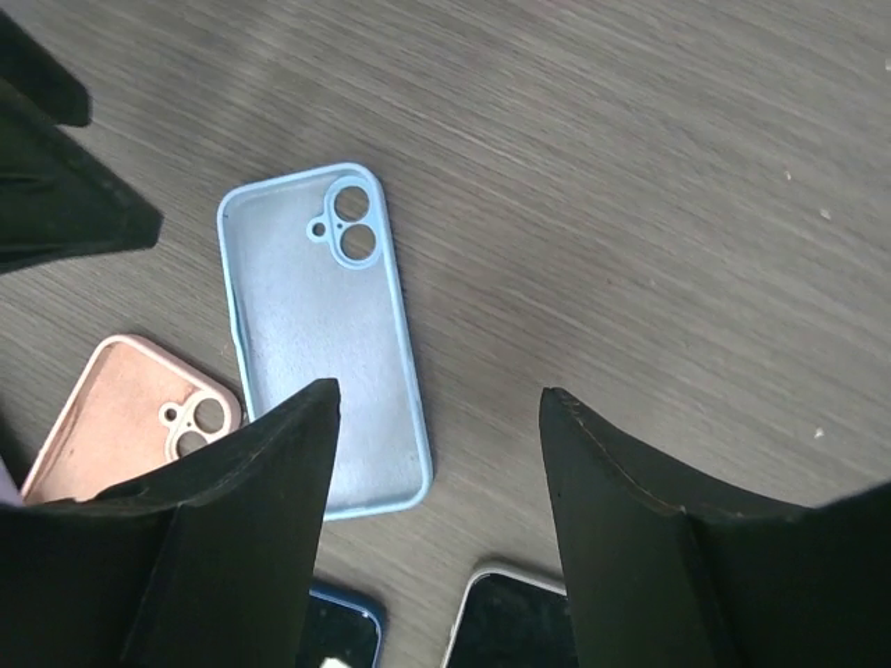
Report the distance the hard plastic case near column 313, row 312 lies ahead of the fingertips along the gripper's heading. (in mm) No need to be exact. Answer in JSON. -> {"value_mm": 83}
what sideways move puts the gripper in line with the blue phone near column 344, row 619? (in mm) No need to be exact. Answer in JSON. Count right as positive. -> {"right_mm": -42}
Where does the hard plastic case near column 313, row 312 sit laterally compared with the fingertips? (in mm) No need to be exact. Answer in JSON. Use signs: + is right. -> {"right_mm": -58}
